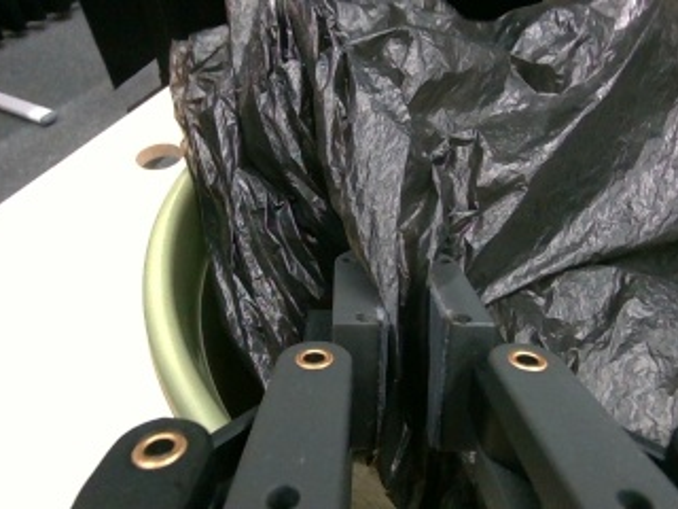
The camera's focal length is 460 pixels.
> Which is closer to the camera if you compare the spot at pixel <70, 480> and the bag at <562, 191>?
The bag at <562, 191>.
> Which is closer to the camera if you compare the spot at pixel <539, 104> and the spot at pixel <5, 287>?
The spot at pixel <539, 104>.
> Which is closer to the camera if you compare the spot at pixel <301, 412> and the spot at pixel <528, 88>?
The spot at pixel <301, 412>.
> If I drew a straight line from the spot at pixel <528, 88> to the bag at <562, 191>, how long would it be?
About 1.7 inches.
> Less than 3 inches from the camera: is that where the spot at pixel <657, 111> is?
No.
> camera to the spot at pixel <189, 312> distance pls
About 6.1 inches.
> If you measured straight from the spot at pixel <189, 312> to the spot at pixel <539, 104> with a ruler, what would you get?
About 5.7 inches.
